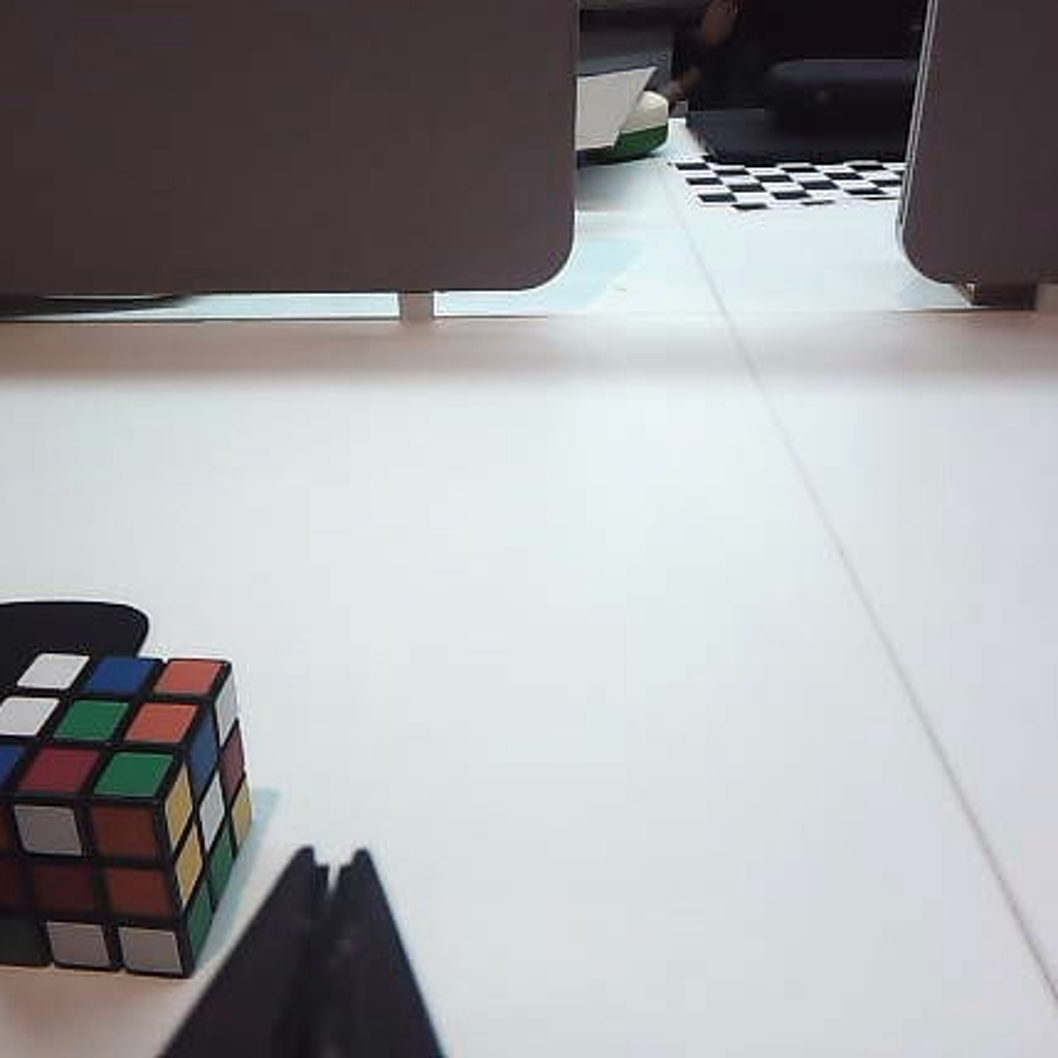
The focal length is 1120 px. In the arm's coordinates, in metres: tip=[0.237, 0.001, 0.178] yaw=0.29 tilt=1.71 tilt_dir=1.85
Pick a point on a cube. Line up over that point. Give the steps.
Cube: at (97, 805)
Going straight down, the gripper lands: below the picture
Gap right in the picture ≈ -0.077 m
Gap up in the picture ≈ 0.137 m
Picture right, in the arm's axes = (cos(yaw), sin(yaw)) = (cos(0.29), sin(0.29)) = (0.958, 0.286)
Picture up, in the arm's axes = (-sin(yaw), cos(yaw)) = (-0.286, 0.958)
Move = gap right × picture right + gap up × picture up = -0.077 × (0.958, 0.286) + 0.137 × (-0.286, 0.958) = (-0.113, 0.109) m
New position = tip + move = (0.237, 0.001) + (-0.113, 0.109) = (0.124, 0.110) m
Length of the move = √((-0.113)² + 0.109²) = 0.157 m
Lined up before the move (within 0.02 m)? 0.157 ≥ 0.02, so no
